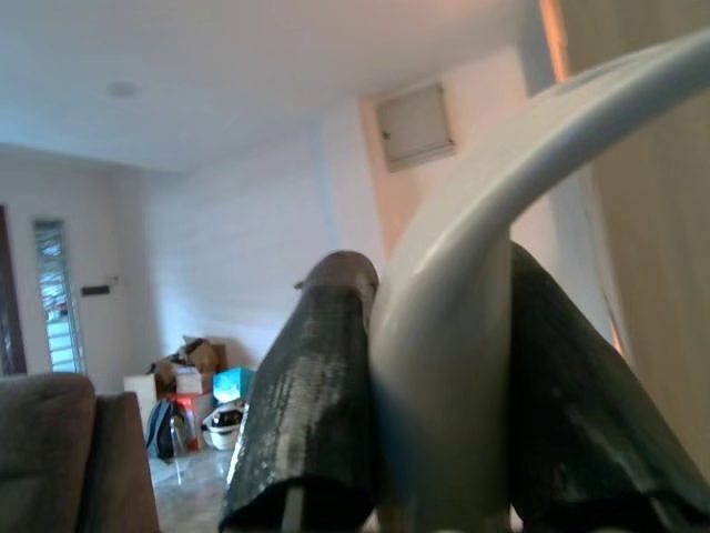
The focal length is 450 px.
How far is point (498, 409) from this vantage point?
0.201 feet

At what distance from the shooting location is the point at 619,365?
0.205 ft

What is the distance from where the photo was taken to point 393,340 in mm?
59

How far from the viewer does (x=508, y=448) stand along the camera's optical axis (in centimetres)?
6.3

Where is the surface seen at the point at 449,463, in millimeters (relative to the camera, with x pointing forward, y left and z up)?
(62, -14, -28)

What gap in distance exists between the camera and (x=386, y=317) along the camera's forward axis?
60 mm

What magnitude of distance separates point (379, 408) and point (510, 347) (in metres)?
0.020

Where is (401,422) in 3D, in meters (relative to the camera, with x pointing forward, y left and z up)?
(0.061, -0.007, -0.022)

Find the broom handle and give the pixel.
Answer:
(466, 267)

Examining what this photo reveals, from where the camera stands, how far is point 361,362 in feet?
0.203

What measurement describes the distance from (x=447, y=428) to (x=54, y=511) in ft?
3.530

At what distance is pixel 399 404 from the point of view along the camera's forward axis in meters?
0.060

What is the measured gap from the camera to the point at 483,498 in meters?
0.065
